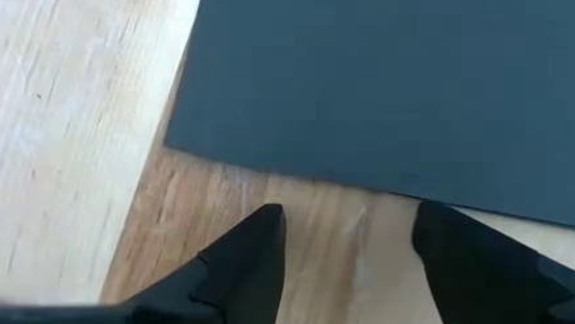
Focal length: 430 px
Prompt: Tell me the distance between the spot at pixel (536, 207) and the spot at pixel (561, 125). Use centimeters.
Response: 2.0 centimeters

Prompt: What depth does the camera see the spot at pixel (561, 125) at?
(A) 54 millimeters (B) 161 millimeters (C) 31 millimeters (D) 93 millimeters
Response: D

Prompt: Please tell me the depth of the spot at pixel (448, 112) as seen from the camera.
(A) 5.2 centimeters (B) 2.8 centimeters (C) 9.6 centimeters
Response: C

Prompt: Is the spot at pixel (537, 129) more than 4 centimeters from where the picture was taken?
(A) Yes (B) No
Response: A

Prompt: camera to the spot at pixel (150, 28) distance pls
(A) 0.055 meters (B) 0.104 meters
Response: B

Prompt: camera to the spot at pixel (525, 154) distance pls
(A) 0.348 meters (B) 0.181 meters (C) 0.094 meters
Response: C

